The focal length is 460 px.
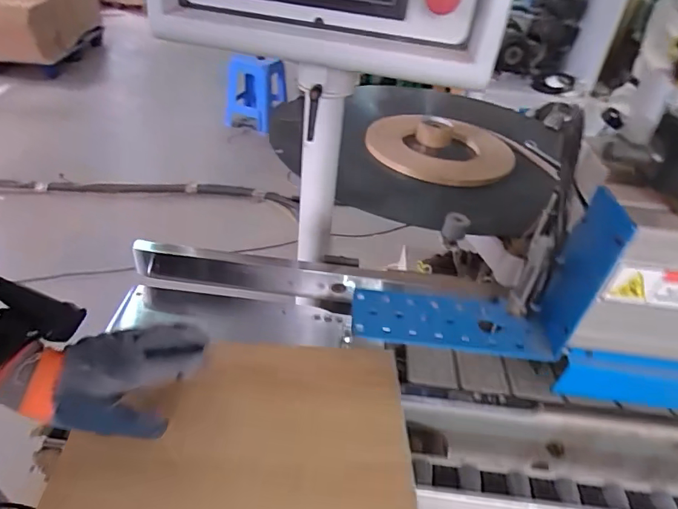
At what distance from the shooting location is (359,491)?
0.42 metres

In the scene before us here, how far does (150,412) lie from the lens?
0.42 meters

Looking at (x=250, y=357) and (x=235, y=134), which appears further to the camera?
(x=235, y=134)

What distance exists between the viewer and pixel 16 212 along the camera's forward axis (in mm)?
2014

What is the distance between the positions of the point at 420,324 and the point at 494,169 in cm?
55.7

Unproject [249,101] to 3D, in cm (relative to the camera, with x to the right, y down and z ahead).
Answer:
(-52.6, -90.1, 271.0)

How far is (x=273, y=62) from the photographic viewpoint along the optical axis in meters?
2.57

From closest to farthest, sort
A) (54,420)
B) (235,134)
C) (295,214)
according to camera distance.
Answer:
(54,420)
(295,214)
(235,134)

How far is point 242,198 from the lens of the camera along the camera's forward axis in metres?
2.22

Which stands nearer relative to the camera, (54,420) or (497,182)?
(54,420)

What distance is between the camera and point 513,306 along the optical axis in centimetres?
55.7

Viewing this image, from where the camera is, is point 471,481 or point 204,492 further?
point 471,481

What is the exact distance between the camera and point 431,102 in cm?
135.8

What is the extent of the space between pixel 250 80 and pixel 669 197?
8.405 feet

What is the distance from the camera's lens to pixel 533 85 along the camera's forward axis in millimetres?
2426

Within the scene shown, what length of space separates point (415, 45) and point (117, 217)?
1.93 meters

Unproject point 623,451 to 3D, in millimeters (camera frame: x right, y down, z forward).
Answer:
(353, 245, 571)

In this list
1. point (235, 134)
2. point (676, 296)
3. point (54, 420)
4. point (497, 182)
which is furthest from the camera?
point (235, 134)

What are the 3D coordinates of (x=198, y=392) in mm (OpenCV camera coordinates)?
(-145, 142, 474)

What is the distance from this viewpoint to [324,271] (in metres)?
0.61

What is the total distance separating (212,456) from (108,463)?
0.09 m

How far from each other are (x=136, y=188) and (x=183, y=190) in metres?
0.21

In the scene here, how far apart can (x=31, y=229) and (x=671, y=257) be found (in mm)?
2289
